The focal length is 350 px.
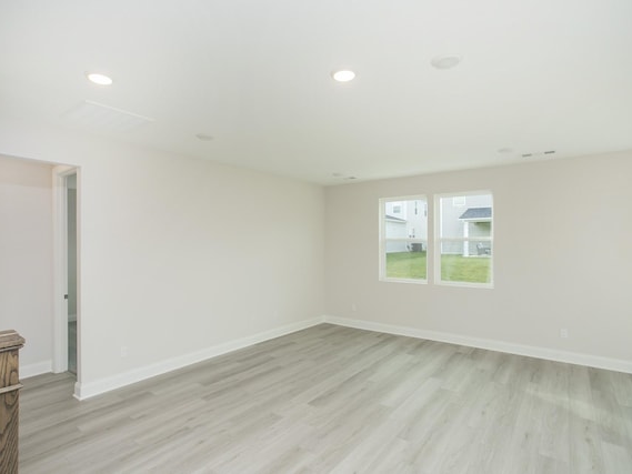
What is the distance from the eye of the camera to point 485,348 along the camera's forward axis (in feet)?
16.8

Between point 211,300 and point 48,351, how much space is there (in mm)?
1965

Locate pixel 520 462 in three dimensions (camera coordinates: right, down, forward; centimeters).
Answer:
(144, 159, 250)

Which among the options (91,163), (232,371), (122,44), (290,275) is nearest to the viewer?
(122,44)

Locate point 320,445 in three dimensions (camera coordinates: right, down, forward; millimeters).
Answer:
(32, 1598, 2668)

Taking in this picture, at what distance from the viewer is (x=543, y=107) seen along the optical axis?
2886mm

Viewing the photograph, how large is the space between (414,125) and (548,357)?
145 inches

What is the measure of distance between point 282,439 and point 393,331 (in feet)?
11.8

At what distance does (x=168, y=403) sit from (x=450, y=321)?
4120 millimetres

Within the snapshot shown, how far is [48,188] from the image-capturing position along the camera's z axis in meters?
4.14

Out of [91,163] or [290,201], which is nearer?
[91,163]

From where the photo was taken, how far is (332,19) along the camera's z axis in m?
1.73

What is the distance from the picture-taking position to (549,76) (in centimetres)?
235

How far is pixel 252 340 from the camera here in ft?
17.2

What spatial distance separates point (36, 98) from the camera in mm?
2629

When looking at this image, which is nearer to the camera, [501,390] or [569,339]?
[501,390]

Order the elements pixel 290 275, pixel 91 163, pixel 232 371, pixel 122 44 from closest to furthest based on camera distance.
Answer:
pixel 122 44
pixel 91 163
pixel 232 371
pixel 290 275

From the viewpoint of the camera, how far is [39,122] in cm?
314

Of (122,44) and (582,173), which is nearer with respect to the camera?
(122,44)

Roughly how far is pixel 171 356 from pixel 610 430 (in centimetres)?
438

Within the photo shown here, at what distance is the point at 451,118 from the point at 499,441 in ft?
8.84

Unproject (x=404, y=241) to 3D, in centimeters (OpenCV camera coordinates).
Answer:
(153, 8, 607)

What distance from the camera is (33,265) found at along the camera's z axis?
13.2 feet
